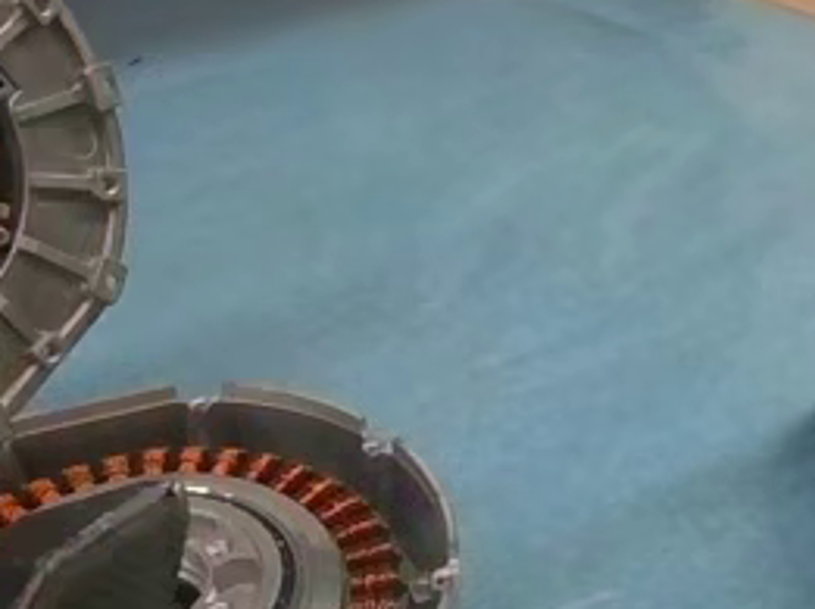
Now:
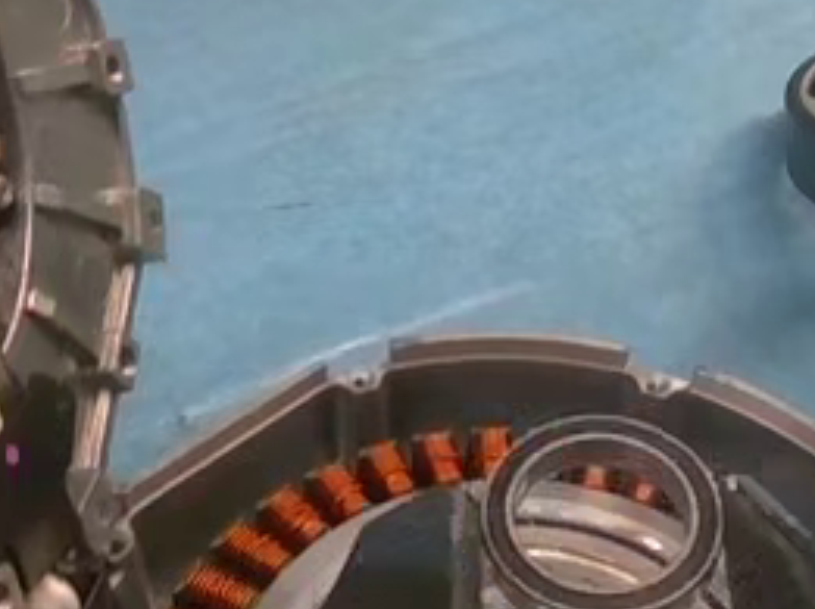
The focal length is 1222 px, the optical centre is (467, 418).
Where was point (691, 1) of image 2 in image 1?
[742, 297]
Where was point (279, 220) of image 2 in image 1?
hidden
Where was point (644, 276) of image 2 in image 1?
[718, 581]
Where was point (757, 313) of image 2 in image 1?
out of view
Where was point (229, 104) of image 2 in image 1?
hidden
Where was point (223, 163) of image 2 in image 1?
hidden
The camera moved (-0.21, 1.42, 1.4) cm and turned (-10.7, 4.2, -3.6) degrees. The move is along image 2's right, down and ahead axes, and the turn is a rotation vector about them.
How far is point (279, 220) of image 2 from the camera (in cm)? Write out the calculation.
Same point in image 1: hidden, so can't triangulate
Estimated depth ≈ 21.2 cm
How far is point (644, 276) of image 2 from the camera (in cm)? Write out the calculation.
Same point in image 1: (718, 581)
Lens distortion: small
With the camera's turn undone = (718, 581) rotated by (10.7, -4.2, 3.6) degrees = (621, 364)
Shift in y = 364 - 276 = 88 px
Pixels from centre = 364 - 418 = -54 px
Depth = (focal length * move down - pixels from centre * move ahead) / shift = (1222 * 1.42 - (-54) * 1.4) / 88 = (1735.24 - (-75.6)) / 88 = 1810.84 / 88 = 20.6 cm
